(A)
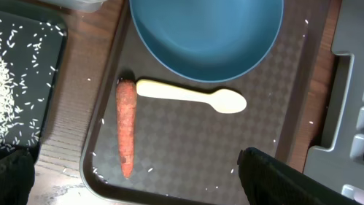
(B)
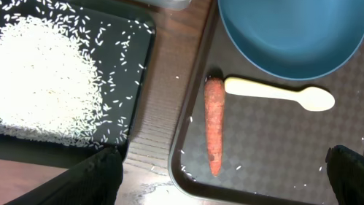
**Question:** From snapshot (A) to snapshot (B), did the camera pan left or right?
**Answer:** left

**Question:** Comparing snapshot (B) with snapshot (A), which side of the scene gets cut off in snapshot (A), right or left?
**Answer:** left

